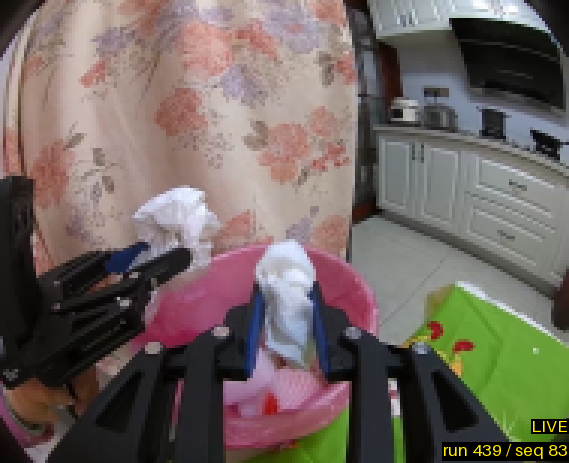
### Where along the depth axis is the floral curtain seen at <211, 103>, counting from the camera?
Somewhere near 26.1 cm.

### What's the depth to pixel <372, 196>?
About 194.6 cm from the camera.

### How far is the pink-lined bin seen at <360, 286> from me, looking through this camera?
It's roughly 21.1 cm from the lens.

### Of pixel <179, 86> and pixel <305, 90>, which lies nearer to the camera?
Pixel <179, 86>, by the look of it.

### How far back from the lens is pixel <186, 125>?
Estimated at 25.7 cm.

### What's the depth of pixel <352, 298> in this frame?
22.9 cm from the camera.

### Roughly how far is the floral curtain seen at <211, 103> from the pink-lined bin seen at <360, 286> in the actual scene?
approx 29.7 cm

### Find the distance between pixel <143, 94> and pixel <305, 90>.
Somewhere around 28.2 cm.

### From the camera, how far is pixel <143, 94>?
Estimated at 23.1 cm.

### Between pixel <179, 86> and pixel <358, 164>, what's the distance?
roughly 181.2 cm

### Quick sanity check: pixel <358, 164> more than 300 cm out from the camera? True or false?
false

